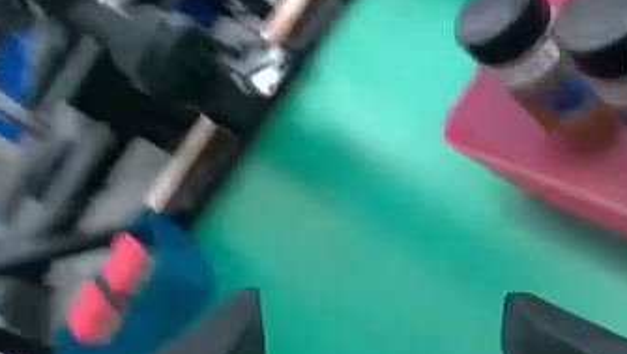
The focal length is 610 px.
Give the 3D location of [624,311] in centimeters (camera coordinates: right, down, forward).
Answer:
(15.3, 6.6, 29.1)

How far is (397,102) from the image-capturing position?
512 mm

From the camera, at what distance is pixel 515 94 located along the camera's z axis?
0.328m

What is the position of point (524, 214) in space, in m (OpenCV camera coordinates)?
(0.128, 0.023, 0.362)

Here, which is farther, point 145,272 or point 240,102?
point 240,102

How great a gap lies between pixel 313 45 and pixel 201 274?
278 mm

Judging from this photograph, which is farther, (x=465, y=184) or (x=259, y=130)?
(x=259, y=130)

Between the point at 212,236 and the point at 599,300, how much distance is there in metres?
0.407

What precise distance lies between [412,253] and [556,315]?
0.324 m

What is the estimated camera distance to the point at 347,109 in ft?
1.842

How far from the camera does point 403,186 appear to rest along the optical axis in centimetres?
45.3

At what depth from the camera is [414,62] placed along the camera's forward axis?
1.714ft

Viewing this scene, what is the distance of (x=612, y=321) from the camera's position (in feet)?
0.958

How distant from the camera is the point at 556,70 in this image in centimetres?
31.1

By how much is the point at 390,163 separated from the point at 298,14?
1.140ft

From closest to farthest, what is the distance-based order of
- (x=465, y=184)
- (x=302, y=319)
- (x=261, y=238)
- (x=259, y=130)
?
(x=465, y=184), (x=302, y=319), (x=261, y=238), (x=259, y=130)

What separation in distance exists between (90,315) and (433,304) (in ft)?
1.148

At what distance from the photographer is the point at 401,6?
0.584m

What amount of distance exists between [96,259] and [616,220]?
54.0 cm

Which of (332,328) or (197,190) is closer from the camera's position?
(332,328)

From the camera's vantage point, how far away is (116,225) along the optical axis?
0.647 meters

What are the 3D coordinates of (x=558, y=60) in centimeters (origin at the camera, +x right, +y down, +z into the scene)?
(12.5, -5.9, 30.9)

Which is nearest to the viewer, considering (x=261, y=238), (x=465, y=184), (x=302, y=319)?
(x=465, y=184)
